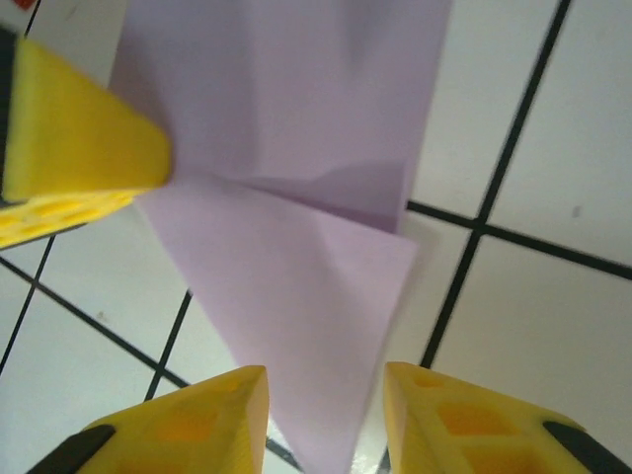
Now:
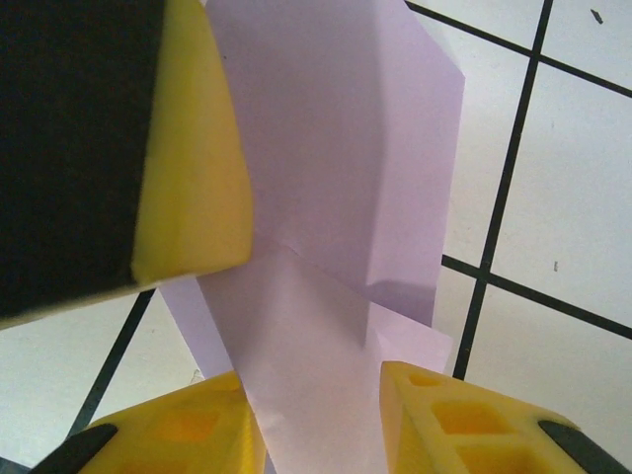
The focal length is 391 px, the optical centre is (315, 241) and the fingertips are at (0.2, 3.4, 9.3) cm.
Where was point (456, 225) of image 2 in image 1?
[451, 176]
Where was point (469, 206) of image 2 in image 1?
[468, 154]
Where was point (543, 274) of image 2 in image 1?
[559, 221]
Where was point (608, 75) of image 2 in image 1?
out of view
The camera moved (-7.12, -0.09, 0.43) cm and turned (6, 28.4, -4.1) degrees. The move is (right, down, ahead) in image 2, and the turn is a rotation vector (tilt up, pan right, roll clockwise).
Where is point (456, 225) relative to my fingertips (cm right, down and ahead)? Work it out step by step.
Same point in image 1: (451, 176)
Lens distortion: small
Without the rotation = (451, 176) rotated by (-6, -28.4, 4.1) degrees = (254, 223)
Shift in x = 254 - 456 = -202 px
Pixels from centre = 254 - 315 = -61 px
Depth = (focal length × move right - pixels from centre × move ahead) / shift = (391 × (-7.12) - (-61) × 0.43) / (-202) = (-2783.92 - (-26.23)) / (-202) = -2757.69 / (-202) = 13.7 cm
Right of the camera = (x - centre x) × depth / focal length = (456 - 315) × 13.7 / 391 = 4.9 cm
Down from the camera = (y - centre y) × depth / focal length = (225 - 241) × 13.7 / 391 = -0.6 cm
Offset = (right, down, depth) - fingertips = (4.9, -0.6, 13.7) - (0.2, 3.4, 9.3) = (4.7, -4.0, 4.4) cm
Between the fingers? no
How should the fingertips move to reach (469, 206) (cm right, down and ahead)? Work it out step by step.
Same point in image 1: (468, 154)
Lens distortion: small
Without the rotation = (468, 154) rotated by (-6, -28.4, 4.1) degrees = (270, 205)
Shift in x = 270 - 469 = -199 px
Pixels from centre = 270 - 315 = -45 px
Depth = (focal length × move right - pixels from centre × move ahead) / shift = (391 × (-7.12) - (-45) × 0.43) / (-199) = (-2783.92 - (-19.35)) / (-199) = -2764.57 / (-199) = 13.9 cm
Right of the camera = (x - centre x) × depth / focal length = (469 - 315) × 13.9 / 391 = 5.5 cm
Down from the camera = (y - centre y) × depth / focal length = (206 - 241) × 13.9 / 391 = -1.2 cm
Offset = (right, down, depth) - fingertips = (5.5, -1.2, 13.9) - (0.2, 3.4, 9.3) = (5.3, -4.6, 4.6) cm
Between the fingers? no
